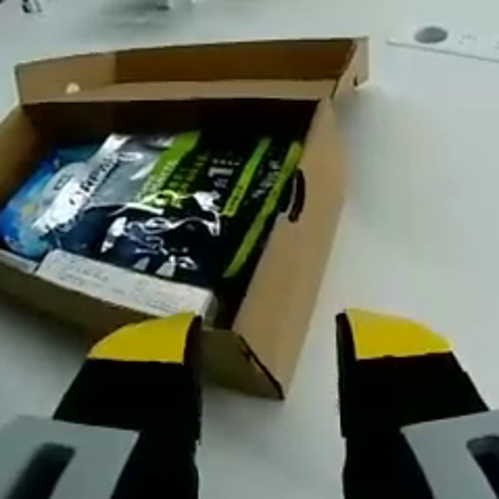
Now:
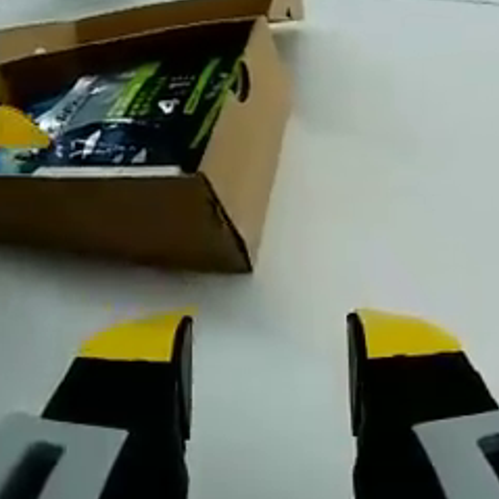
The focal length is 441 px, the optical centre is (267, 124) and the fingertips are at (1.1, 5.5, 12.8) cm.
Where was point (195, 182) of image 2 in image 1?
[228, 337]
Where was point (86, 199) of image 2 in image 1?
[104, 312]
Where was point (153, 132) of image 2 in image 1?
[186, 234]
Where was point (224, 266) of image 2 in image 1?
[253, 391]
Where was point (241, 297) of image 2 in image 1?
[269, 425]
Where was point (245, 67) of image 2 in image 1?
[301, 176]
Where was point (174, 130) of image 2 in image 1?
[211, 238]
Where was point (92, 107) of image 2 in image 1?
[120, 181]
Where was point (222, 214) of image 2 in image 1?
[256, 363]
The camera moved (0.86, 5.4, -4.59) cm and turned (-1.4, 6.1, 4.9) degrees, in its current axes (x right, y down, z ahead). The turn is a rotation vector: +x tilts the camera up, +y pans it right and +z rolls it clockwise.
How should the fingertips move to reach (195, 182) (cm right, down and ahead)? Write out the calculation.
Match in image 1: (228, 337)
Lens distortion: too large to triangulate
Depth ≈ 20.6 cm
Right of the camera = (x - centre x) × depth / focal length = (195 - 267) × 20.6 / 441 = -3.4 cm
Down from the camera = (y - centre y) × depth / focal length = (182 - 124) × 20.6 / 441 = 2.7 cm
Offset = (right, down, depth) - fingertips = (-3.4, 2.7, 20.6) - (1.1, 5.5, 12.8) = (-4.5, -2.8, 7.8) cm
Between the fingers? no
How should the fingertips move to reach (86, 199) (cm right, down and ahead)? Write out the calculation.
Match in image 1: (104, 312)
Lens distortion: too large to triangulate
Depth ≈ 23.7 cm
Right of the camera ≈ -10.4 cm
Down from the camera ≈ 4.4 cm
Offset = (right, down, depth) - fingertips = (-10.4, 4.4, 23.7) - (1.1, 5.5, 12.8) = (-11.5, -1.1, 10.9) cm
Between the fingers? no
